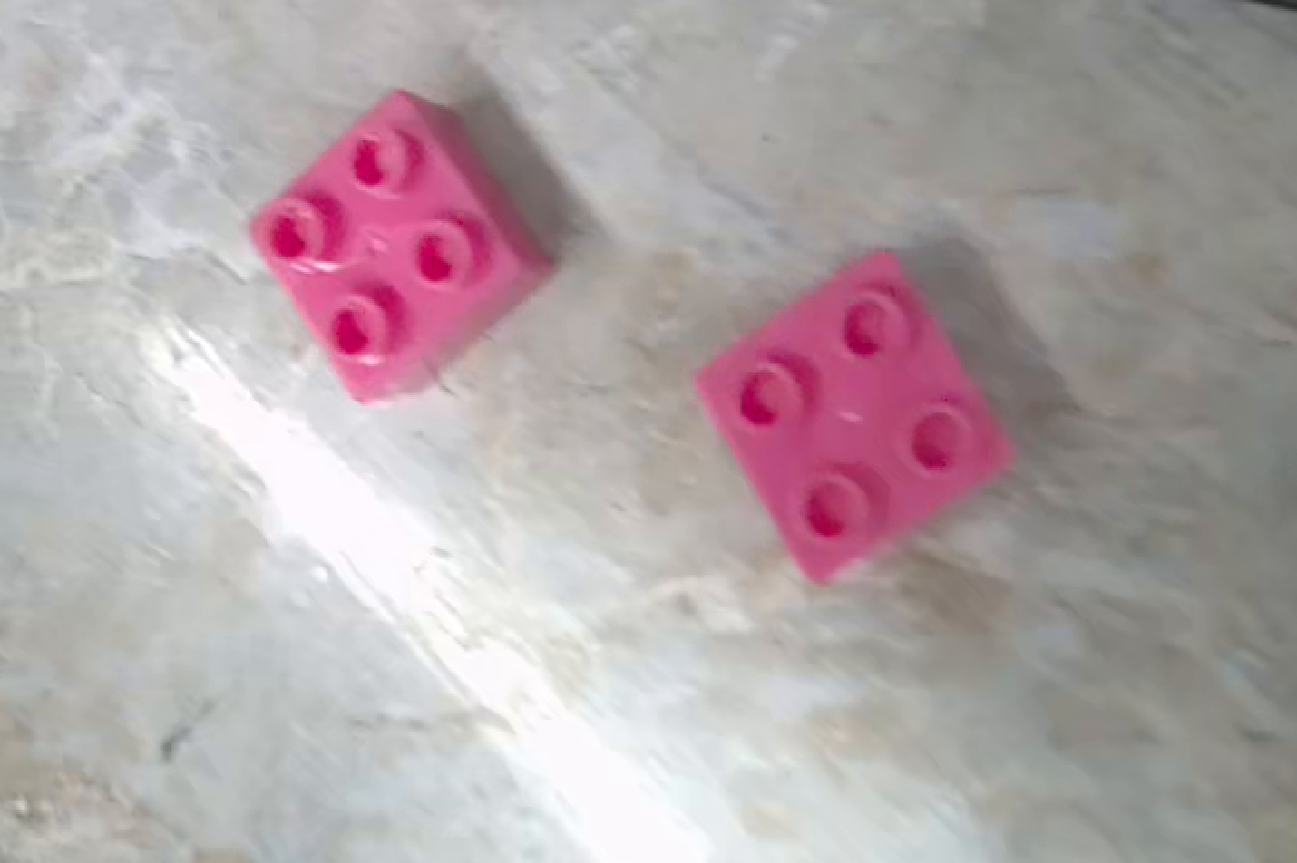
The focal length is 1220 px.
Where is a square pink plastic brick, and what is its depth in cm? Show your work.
Location: (848, 407)
Opposite edges: (789, 310), (917, 527)
Apparent size = √((917 - 789)² + (527 - 310)²) = 252 px
Actual size ≈ 3.2 cm
Distance = focal length · actual size / apparent size = 1220 · 3.2 / 252 = 15.5 cm
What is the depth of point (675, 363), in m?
0.19
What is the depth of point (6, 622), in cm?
21.5
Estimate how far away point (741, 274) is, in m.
0.19
